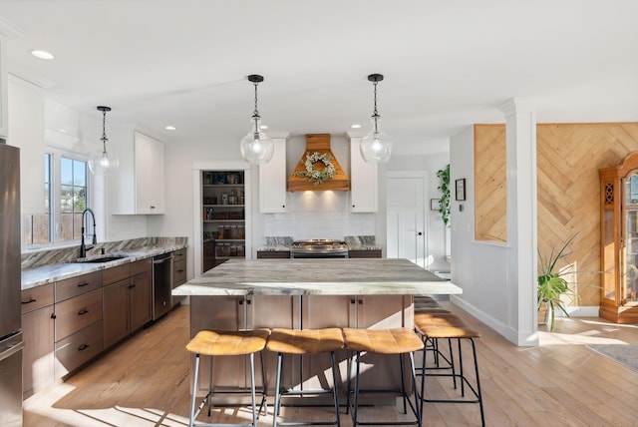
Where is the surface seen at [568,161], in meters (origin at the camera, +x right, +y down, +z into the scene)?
(3.09, -0.65, 5.00)

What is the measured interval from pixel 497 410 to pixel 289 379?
1405 mm

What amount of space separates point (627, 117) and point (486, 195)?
1.76m

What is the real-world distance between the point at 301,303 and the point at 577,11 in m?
2.39

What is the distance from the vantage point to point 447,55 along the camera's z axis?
290cm

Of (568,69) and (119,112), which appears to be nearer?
(568,69)

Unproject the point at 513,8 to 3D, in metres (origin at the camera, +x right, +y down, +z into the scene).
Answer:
(1.08, -1.14, 2.25)

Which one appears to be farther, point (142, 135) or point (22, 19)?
point (142, 135)

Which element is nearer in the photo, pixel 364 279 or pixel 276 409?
pixel 276 409

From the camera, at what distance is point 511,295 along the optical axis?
4.13m

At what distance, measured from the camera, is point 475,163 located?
5012 mm

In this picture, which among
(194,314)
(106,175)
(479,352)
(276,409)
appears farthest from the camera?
(106,175)

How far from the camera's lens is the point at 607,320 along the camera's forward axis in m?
4.83

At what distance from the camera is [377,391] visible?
269cm

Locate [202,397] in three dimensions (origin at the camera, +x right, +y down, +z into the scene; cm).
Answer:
(-81, 128, 282)

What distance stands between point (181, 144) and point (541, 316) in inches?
209

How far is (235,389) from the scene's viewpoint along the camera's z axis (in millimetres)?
2717

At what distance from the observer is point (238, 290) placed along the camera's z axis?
2404 mm

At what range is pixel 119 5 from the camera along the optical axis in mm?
2174

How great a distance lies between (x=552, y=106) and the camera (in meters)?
4.22

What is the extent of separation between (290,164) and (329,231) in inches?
45.3

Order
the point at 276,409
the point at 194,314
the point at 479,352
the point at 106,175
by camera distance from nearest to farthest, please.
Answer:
the point at 276,409
the point at 194,314
the point at 479,352
the point at 106,175

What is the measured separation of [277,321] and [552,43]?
8.63ft
